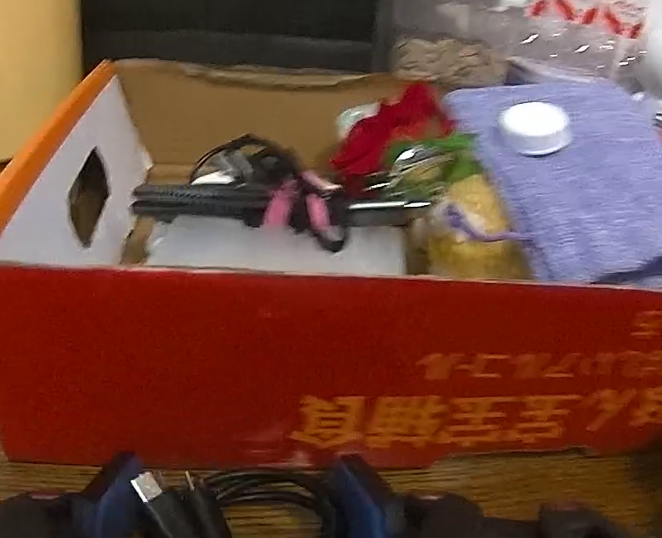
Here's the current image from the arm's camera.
the spot at pixel 129,105 camera distance = 330 millimeters.
the spot at pixel 654,6 camera distance = 617 millimeters.
the spot at pixel 443,167 camera distance = 235 millimeters.
